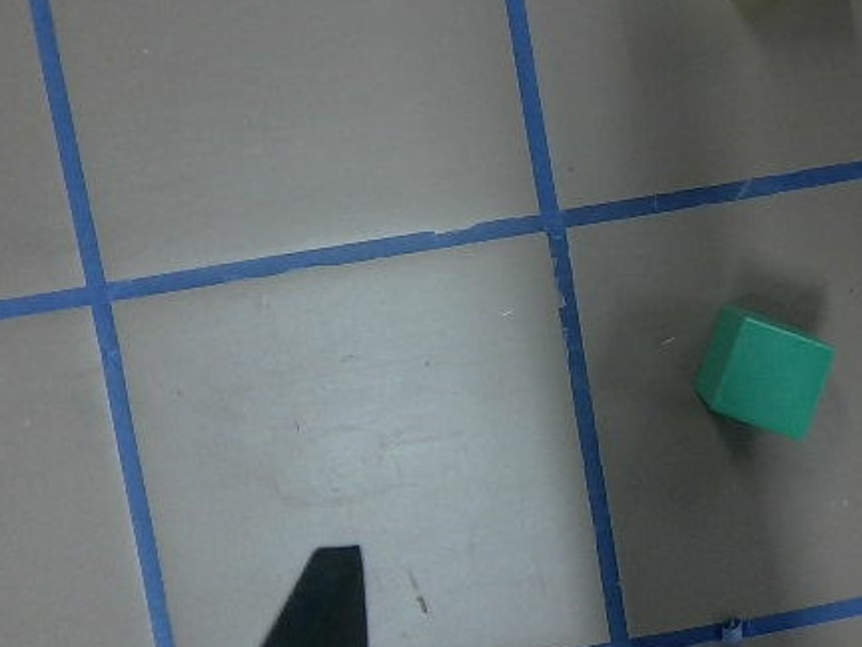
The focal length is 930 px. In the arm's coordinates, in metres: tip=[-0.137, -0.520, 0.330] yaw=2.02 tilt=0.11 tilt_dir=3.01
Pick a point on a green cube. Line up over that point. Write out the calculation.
Green cube: at (763, 370)
Where the gripper would land: (558, 327)
Offset right in the picture ≈ 0.096 m
Offset up in the picture ≈ -0.018 m
Picture right, in the arm's axes = (cos(yaw), sin(yaw)) = (cos(2.02), sin(2.02)) = (-0.434, 0.901)
Picture up, in the arm's axes = (-sin(yaw), cos(yaw)) = (-0.901, -0.434)
Move = offset right · picture right + offset up · picture up = 0.096 · (-0.434, 0.901) + (-0.018) · (-0.901, -0.434) = (-0.025, 0.094) m
Goal = tip + move = (-0.137, -0.520) + (-0.025, 0.094) = (-0.162, -0.426) m
Length of the move = √((-0.025)² + 0.094²) = 0.097 m
Lined up already (within 0.02 m)? 0.097 ≥ 0.02, so no
